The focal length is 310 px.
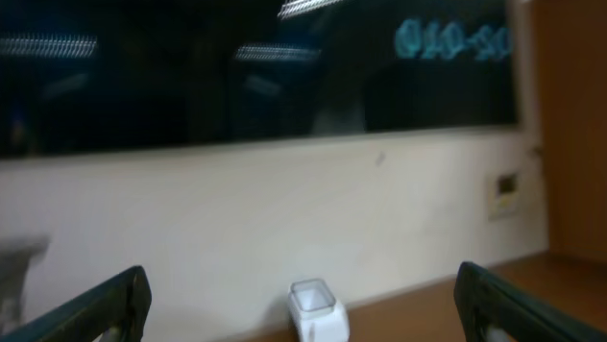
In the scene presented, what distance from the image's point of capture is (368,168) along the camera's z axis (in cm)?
75.0

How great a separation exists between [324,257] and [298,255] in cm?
6.4

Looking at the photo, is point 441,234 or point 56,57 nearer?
point 56,57

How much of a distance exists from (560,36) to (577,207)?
1.614 ft

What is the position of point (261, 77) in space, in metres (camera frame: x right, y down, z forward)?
(-0.088, -0.197, 0.656)

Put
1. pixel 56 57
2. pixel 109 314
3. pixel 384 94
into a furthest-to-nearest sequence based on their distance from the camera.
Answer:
pixel 384 94, pixel 56 57, pixel 109 314

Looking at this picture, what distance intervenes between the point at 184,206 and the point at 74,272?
21.4 cm

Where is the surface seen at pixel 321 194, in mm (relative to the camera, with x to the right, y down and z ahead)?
(40, 53, 708)

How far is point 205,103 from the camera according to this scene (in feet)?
2.024

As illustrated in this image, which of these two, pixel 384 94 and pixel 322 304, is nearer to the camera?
pixel 322 304

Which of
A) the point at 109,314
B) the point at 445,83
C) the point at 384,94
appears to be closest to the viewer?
the point at 109,314

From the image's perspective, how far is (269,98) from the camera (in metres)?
0.662

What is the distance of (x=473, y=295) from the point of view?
0.085m

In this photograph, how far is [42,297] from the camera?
0.530 m

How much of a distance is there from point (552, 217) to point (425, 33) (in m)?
0.695

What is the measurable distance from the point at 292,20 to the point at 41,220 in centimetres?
61.1

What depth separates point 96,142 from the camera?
554 millimetres

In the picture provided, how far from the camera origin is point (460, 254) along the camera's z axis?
856 millimetres

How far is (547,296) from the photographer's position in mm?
653

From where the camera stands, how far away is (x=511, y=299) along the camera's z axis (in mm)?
73

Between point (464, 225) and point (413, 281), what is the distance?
0.730ft

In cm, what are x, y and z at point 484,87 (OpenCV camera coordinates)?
(51.6, -23.7, 88.1)

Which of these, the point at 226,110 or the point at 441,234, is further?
the point at 441,234
